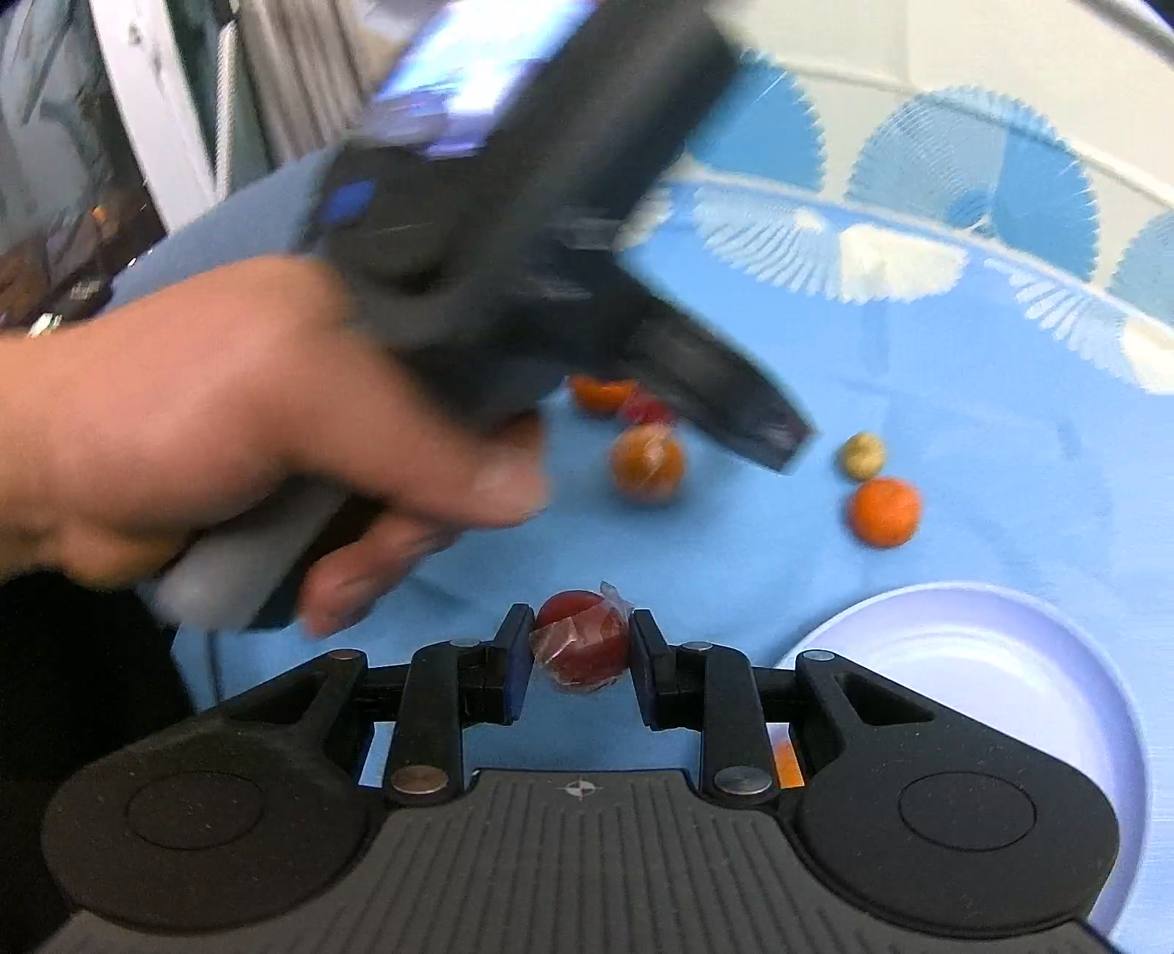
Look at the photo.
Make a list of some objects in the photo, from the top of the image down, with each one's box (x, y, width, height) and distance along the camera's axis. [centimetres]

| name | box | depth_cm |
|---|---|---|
| orange fruit | [569, 375, 68, 42] | 32.3 |
| orange fruit | [610, 424, 75, 80] | 27.1 |
| small yellow-green ball | [839, 432, 47, 50] | 27.1 |
| orange fruit | [847, 477, 75, 71] | 23.8 |

